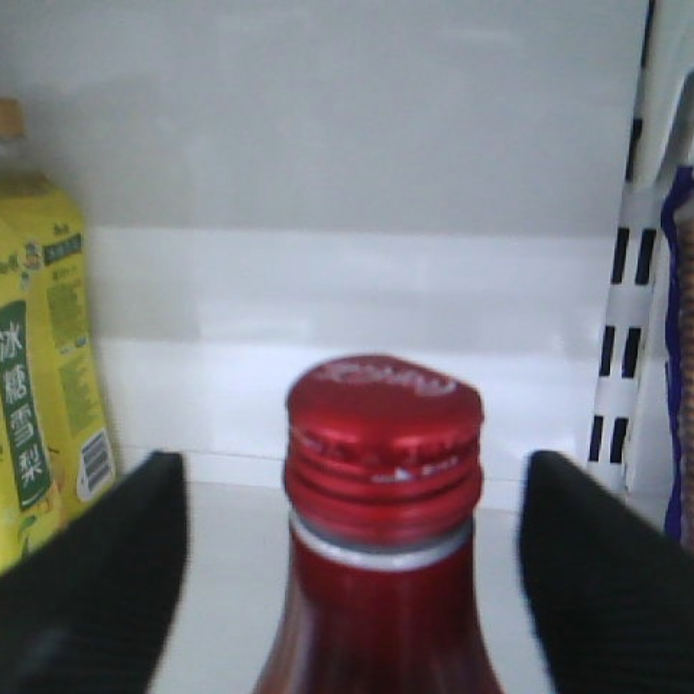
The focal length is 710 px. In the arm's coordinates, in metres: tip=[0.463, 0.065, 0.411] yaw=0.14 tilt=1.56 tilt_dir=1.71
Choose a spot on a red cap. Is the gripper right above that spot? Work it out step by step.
Red cap: pixel (385, 425)
Where the gripper would land: (354, 504)
Gap right in the picture ≈ 0.003 m
Gap up in the picture ≈ -0.026 m (measured in the arm's xy plane; from this camera angle, the point appears above the landing spot)
Picture right, in the arm's axes = (cos(yaw), sin(yaw)) = (cos(0.14), sin(0.14)) = (0.990, 0.140)
Picture up, in the arm's axes = (-sin(yaw), cos(yaw)) = (-0.140, 0.990)
Move = gap right × picture right + gap up × picture up = 0.003 × (0.990, 0.140) + (-0.026) × (-0.140, 0.990) = (0.007, -0.025) m
New position = tip + move = (0.463, 0.065) + (0.007, -0.025) = (0.470, 0.040) m
Length of the move = √(0.007² + (-0.025)²) = 0.026 m
Lined up (within 0.02 m)? 0.026 ≥ 0.02, so no
